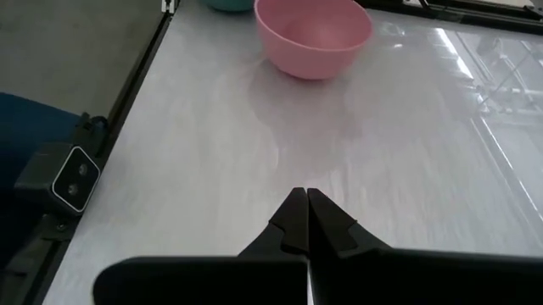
Find the depth of point (325, 72). Use centimetres. A rough figure will do. Answer: 34cm.
What's the distance from my viewpoint to point (508, 252) in centimetres? A rough figure will do. Answer: 27cm.
how much farther is point (538, 152) compared to point (271, 119)
Use centimetres. A rough figure will do. Answer: 6cm.
What's the camera depth reading for point (499, 143) in centimetres? A rough figure will do. Answer: 37cm.
distance from camera to point (361, 191) in centimetres? A rough figure will do. Answer: 28cm.
How far is point (538, 152) from point (325, 72) in centimetres? A rough figure will do. Answer: 32cm.
Point (111, 162): more than 40cm from the lens or not? True or false? Answer: False.
